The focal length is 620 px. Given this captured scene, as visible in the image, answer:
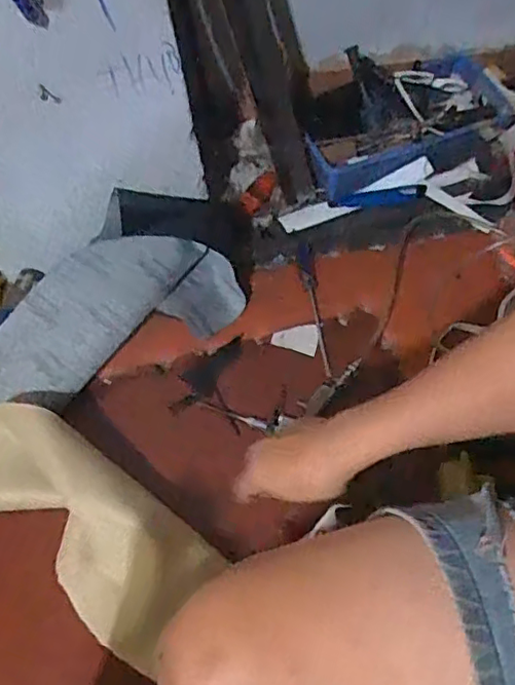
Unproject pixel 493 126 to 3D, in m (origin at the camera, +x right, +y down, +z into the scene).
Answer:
(0.375, -0.340, 0.970)

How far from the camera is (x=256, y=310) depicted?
88.6 centimetres

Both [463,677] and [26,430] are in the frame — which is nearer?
[463,677]

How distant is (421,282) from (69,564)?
61.9 cm

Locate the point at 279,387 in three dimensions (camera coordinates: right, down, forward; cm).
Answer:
(3.1, 6.2, 83.6)

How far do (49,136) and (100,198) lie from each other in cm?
10.8

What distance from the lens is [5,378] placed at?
847 millimetres

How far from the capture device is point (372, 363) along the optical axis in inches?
32.96

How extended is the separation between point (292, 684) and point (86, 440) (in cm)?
46.8

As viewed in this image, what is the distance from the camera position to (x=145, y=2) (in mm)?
665

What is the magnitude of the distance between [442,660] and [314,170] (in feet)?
2.456

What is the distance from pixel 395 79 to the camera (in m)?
0.959

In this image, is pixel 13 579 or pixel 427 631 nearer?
pixel 427 631

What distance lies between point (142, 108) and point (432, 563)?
2.003 ft

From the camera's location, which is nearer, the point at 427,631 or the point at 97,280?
the point at 427,631

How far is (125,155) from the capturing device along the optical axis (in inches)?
32.04

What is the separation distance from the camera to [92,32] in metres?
0.671

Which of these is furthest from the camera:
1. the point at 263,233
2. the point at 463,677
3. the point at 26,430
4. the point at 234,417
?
the point at 263,233

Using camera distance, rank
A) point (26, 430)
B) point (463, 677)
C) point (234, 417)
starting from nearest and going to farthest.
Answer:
point (463, 677)
point (26, 430)
point (234, 417)

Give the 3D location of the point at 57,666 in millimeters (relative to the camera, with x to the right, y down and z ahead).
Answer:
(-219, 358, 690)

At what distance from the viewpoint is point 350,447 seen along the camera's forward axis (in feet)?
1.595

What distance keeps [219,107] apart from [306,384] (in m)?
0.446

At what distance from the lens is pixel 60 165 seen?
2.659ft
